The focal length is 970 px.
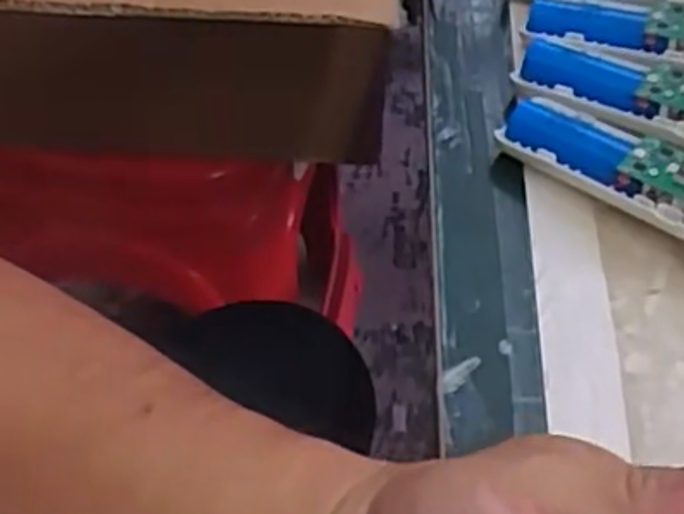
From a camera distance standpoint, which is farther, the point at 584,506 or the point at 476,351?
the point at 476,351

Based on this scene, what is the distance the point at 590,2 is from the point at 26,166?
1.552 feet

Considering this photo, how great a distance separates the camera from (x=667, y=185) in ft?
1.38

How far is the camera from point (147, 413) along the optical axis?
1.050 ft

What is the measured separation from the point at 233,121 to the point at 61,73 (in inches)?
4.79

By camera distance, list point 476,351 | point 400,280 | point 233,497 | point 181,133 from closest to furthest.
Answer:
point 233,497, point 476,351, point 181,133, point 400,280

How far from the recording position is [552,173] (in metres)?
0.45

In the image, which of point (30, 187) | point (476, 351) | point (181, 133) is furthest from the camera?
point (30, 187)

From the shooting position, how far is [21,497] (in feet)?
1.03

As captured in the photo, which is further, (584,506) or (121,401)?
(121,401)

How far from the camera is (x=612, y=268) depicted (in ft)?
1.42

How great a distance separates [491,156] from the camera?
1.575 ft

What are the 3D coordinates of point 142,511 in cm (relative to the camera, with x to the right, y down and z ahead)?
(-6.3, 8.0, 30.4)

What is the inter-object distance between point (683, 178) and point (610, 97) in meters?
0.07

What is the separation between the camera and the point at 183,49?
23.51 inches

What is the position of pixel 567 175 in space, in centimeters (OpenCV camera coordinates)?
(10.3, -3.7, 44.2)

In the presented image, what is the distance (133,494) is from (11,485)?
43 mm

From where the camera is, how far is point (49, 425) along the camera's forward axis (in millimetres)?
310

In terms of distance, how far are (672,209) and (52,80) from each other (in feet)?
1.42

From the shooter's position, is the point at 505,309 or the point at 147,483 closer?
the point at 147,483

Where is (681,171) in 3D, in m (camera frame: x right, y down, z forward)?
(0.146, -0.037, 0.418)

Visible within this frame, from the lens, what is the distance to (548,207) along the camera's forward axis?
448 millimetres

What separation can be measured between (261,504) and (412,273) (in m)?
1.04
